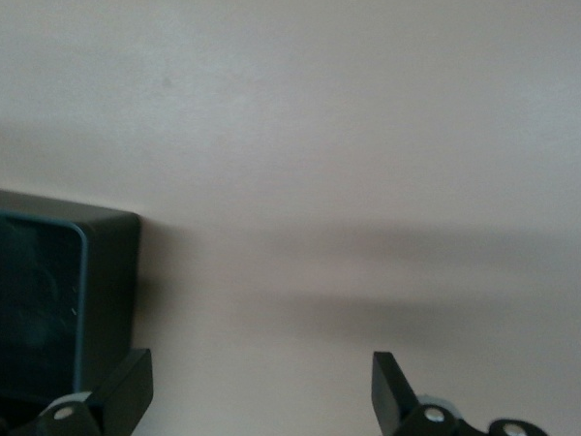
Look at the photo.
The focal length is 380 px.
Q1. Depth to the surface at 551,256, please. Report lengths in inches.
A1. The depth is 12.9 inches.

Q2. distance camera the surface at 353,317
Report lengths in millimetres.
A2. The camera is 350 millimetres from the surface at 353,317.

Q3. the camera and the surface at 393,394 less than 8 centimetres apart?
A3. nope

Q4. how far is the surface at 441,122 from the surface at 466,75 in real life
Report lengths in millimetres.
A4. 43 millimetres

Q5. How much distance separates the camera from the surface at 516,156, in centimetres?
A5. Looks like 31.9 centimetres.

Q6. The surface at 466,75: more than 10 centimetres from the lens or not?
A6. yep

